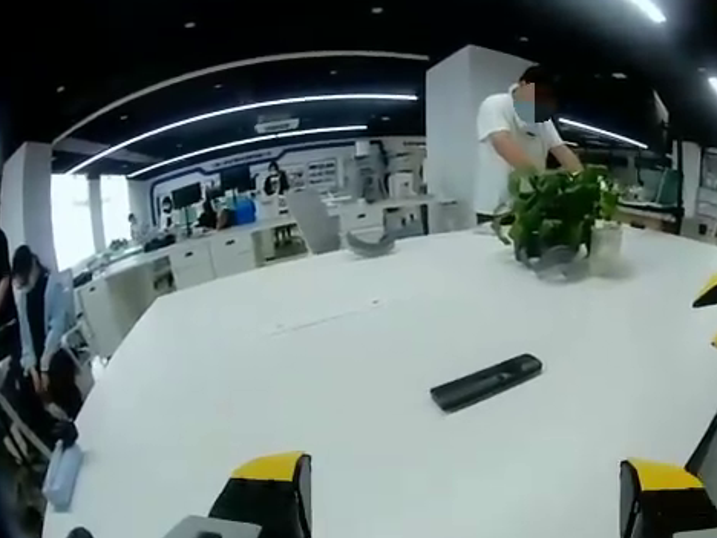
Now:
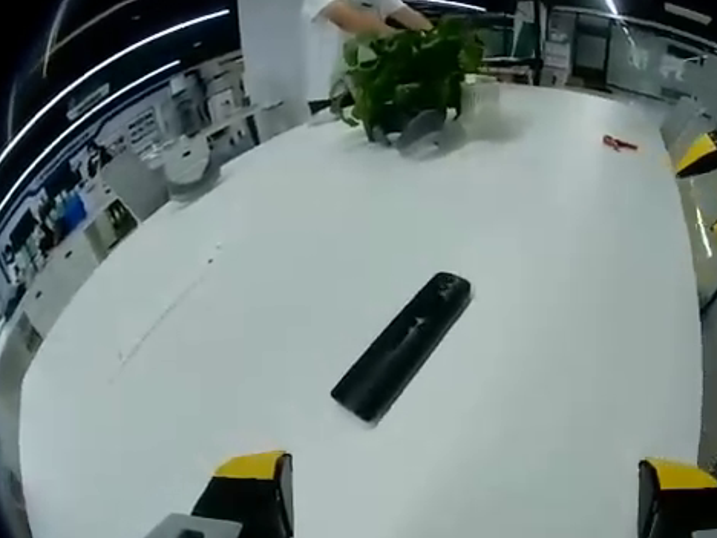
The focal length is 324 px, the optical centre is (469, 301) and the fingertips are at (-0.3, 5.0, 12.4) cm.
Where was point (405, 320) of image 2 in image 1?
[493, 371]
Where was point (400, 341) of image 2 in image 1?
[485, 378]
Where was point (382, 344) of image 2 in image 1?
[473, 376]
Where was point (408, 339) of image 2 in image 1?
[491, 380]
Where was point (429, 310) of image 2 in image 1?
[511, 371]
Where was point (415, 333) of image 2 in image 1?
[497, 379]
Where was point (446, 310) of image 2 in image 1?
[521, 374]
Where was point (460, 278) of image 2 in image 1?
[538, 360]
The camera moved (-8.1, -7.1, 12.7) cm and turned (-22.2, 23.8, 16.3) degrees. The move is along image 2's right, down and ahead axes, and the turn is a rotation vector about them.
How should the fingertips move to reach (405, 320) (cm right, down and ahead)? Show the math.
In image 1: (493, 371)
Lens distortion: small
With the camera's turn undone = (493, 371) rotated by (22.2, -23.8, -16.3) degrees = (356, 254)
Shift in y = 254 - 320 = -66 px
Pixels from centre = 254 - 301 = -47 px
Depth = (focal length · move down - pixels from centre · move ahead) / shift = (324 · (-7.1) - (-47) · 12.7) / (-66) = (-2300.4 - (-596.9)) / (-66) = -1703.5 / (-66) = 25.8 cm
Right of the camera = (x - centre x) · depth / focal length = (405 - 469) · 25.8 / 324 = -5.1 cm
Down from the camera = (y - centre y) · depth / focal length = (320 - 301) · 25.8 / 324 = 1.5 cm
From the fingertips = (right, down, depth) - fingertips = (-5.1, 1.5, 25.8) - (-0.3, 5.0, 12.4) = (-4.8, -3.5, 13.4) cm
Between the fingers? no
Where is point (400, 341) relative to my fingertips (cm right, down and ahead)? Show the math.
In image 1: (485, 378)
Lens distortion: small
With the camera's turn undone = (485, 378) rotated by (22.2, -23.8, -16.3) degrees = (350, 264)
Shift in y = 264 - 341 = -77 px
Pixels from centre = 264 - 301 = -37 px
Depth = (focal length · move down - pixels from centre · move ahead) / shift = (324 · (-7.1) - (-37) · 12.7) / (-77) = (-2300.4 - (-469.9)) / (-77) = -1830.5 / (-77) = 23.8 cm
Right of the camera = (x - centre x) · depth / focal length = (400 - 469) · 23.8 / 324 = -5.1 cm
Down from the camera = (y - centre y) · depth / focal length = (341 - 301) · 23.8 / 324 = 2.9 cm
From the fingertips = (right, down, depth) - fingertips = (-5.1, 2.9, 23.8) - (-0.3, 5.0, 12.4) = (-4.8, -2.1, 11.4) cm
Between the fingers? no
